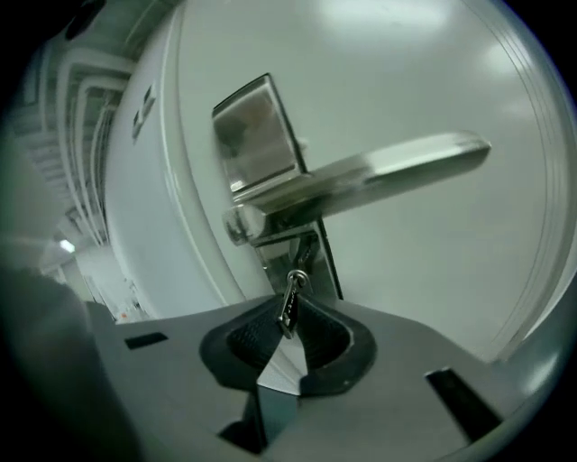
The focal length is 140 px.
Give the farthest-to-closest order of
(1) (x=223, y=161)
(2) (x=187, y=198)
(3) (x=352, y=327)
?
1. (2) (x=187, y=198)
2. (1) (x=223, y=161)
3. (3) (x=352, y=327)

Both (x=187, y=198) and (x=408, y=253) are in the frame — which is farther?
(x=187, y=198)

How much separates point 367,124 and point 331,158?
4.1 cm

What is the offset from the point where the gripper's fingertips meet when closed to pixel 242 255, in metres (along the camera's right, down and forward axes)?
(-0.049, -0.020, 0.047)

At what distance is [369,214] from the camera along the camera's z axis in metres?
0.103

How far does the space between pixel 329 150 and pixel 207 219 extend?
0.155 metres

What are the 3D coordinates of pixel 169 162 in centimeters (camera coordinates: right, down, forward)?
(-23.5, -12.7, 19.9)

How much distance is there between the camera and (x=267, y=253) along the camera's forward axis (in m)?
0.133

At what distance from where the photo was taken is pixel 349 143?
0.092 metres

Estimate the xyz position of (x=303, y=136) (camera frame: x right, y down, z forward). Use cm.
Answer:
(1.1, -7.5, 10.0)

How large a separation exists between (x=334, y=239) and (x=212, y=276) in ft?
0.783

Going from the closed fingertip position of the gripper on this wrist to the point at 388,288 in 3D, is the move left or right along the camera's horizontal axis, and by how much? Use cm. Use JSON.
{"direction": "right", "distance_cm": 10.7}

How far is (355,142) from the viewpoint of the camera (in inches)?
3.57

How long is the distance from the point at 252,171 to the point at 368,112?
0.354 feet

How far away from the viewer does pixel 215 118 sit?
0.349 feet

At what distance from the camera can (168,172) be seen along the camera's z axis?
8.11 inches

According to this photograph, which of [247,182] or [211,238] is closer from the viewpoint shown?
[247,182]

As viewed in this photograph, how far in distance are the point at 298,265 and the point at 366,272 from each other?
0.216 feet

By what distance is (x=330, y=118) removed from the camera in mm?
90

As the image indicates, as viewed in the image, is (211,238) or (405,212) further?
(211,238)

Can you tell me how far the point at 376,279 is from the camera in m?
0.116

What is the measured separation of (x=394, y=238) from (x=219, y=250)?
7.61 inches

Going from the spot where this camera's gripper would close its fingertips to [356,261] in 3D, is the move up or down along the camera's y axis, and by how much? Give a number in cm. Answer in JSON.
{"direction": "up", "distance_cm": 2.2}

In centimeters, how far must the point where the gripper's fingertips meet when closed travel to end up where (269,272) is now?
3.3

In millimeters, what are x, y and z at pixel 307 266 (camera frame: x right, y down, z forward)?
(17, 37, 129)

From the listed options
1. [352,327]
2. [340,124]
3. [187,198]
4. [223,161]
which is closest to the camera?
[352,327]

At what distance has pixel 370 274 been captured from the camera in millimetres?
117
